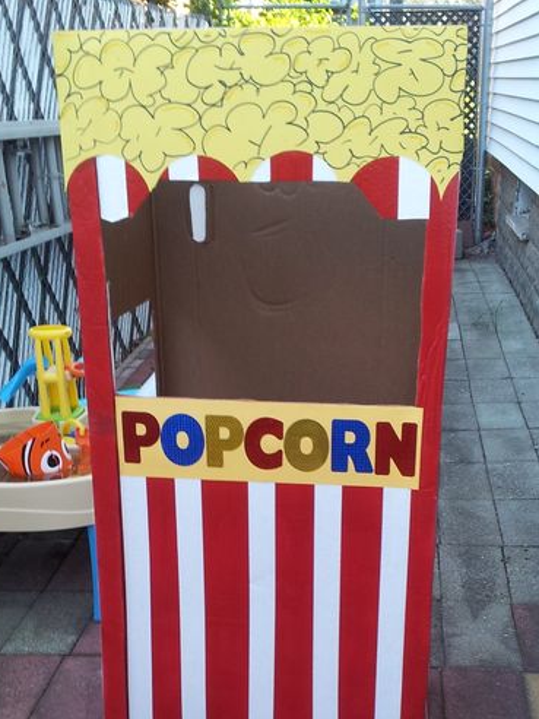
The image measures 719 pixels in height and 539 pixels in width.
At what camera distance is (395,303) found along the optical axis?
2.64m

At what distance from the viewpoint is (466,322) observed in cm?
765

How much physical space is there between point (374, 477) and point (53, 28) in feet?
14.2

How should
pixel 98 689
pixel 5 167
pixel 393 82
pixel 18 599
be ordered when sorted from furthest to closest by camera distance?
pixel 5 167 → pixel 18 599 → pixel 98 689 → pixel 393 82

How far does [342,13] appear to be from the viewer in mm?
11852

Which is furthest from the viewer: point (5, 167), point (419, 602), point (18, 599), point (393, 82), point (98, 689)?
point (5, 167)

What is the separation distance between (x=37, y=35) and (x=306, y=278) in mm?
3379

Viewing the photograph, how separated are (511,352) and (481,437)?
5.75 feet

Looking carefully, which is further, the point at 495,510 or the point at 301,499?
the point at 495,510

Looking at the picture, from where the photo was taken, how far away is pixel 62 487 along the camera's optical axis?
3.41 meters

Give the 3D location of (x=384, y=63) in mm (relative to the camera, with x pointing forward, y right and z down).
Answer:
(1993, 261, -668)

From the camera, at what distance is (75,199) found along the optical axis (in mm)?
2197

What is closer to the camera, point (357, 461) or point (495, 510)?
point (357, 461)

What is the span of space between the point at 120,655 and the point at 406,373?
1205 millimetres

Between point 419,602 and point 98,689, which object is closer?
point 419,602

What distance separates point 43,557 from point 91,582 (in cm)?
36

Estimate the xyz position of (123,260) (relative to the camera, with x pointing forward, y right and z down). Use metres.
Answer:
(2.50, -0.42, -0.28)

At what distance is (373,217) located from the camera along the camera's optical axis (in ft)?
8.57

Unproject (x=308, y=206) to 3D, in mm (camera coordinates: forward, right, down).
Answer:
(2625, 118, -457)

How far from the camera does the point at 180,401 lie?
2.31m

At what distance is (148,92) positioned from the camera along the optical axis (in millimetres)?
2089

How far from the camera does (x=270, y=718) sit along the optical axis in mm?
2544

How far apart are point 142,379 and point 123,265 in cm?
131
